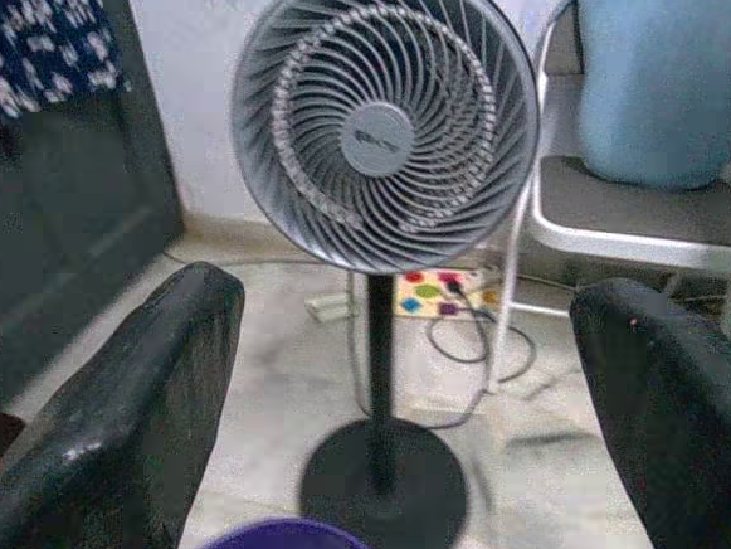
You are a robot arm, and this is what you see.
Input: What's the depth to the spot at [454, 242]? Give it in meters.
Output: Maybe 0.450 meters.
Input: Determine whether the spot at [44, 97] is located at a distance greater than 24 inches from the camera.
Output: Yes.
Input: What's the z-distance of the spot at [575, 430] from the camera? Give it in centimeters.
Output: Estimated at 95.4 centimeters.
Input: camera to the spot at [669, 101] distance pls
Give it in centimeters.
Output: Looks like 88.0 centimeters.
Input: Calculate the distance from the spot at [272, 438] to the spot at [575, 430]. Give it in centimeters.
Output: About 56.3 centimeters, straight-line.
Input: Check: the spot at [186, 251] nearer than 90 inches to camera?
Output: Yes.
